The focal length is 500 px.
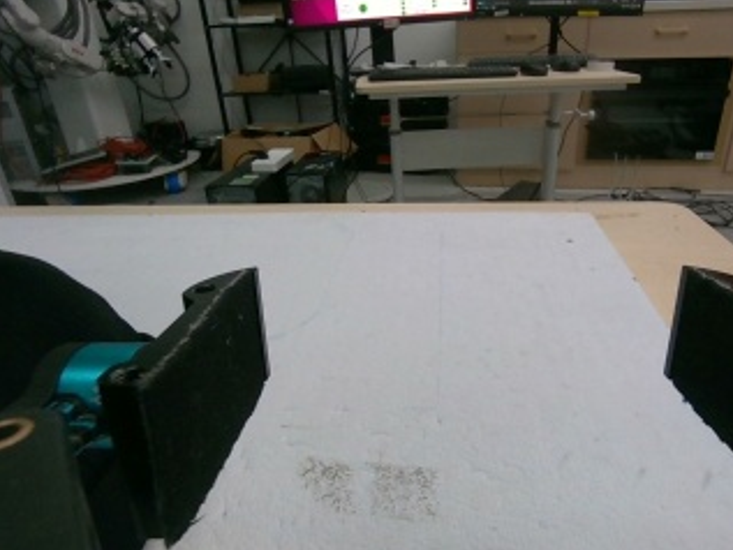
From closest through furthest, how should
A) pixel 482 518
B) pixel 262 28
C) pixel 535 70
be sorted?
pixel 482 518, pixel 535 70, pixel 262 28

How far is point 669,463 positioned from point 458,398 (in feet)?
0.279

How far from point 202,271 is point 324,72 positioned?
297.0cm

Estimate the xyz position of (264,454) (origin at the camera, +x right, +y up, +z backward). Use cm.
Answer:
(-4.0, -7.1, -20.3)

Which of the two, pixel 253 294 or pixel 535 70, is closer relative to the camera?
pixel 253 294

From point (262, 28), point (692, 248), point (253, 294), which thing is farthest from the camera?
point (262, 28)

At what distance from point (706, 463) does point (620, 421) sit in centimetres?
3.3

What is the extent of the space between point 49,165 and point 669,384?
321.3cm

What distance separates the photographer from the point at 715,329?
8.2cm

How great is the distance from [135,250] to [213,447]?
36.6 cm

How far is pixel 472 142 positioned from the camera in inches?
75.52

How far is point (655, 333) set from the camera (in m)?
0.248

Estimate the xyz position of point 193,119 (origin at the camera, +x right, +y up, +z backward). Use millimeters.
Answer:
(-1137, 1034, -3436)

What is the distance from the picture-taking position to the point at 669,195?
2.399m

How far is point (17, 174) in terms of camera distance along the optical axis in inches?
105.20

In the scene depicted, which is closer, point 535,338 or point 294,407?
point 294,407

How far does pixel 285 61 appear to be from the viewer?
335.4 centimetres

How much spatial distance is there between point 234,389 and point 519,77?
1.574m

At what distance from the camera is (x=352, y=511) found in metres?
0.174

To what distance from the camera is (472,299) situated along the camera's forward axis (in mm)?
296

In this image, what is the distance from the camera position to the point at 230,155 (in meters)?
2.736

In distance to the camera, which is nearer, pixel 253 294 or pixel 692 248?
pixel 253 294

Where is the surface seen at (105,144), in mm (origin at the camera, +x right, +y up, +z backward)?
(-1435, 724, -2913)
